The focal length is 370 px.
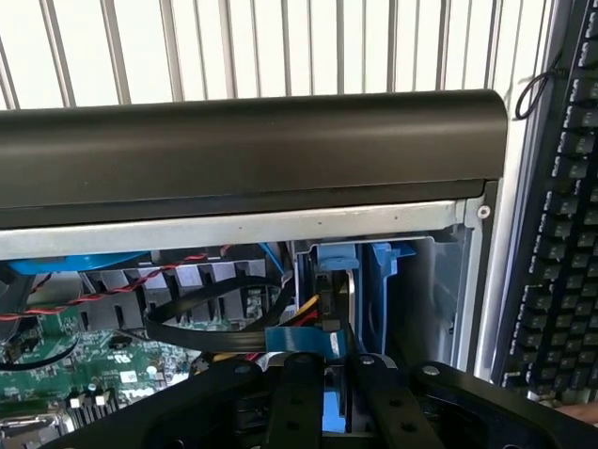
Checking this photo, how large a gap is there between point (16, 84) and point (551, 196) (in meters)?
0.420

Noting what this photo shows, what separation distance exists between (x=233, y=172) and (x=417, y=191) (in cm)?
6.6

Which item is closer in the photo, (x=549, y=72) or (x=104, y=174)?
(x=104, y=174)

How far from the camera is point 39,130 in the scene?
12.0 centimetres

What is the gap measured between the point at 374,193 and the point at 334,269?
3.8cm

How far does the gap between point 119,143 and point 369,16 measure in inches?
9.01

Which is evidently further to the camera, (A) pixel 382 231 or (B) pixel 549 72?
(B) pixel 549 72

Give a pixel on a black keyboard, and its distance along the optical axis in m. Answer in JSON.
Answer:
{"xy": [562, 235], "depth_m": 0.298}

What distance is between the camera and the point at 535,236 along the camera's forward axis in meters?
0.316

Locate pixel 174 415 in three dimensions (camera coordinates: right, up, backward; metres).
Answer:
(-0.028, -0.042, -0.081)

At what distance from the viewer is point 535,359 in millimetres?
336

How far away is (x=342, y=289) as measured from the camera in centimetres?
16.8

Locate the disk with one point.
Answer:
[325,417]

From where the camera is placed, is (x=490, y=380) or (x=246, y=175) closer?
(x=246, y=175)

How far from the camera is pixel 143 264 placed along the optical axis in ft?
0.654

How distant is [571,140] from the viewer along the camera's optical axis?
11.00 inches

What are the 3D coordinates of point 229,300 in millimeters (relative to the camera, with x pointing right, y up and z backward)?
(-42, -47, -226)

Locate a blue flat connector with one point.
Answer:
[299, 340]

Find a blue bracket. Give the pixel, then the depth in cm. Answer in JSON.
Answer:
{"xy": [378, 280], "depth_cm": 19.3}

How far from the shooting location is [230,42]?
10.72 inches

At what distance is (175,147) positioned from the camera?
0.122 metres
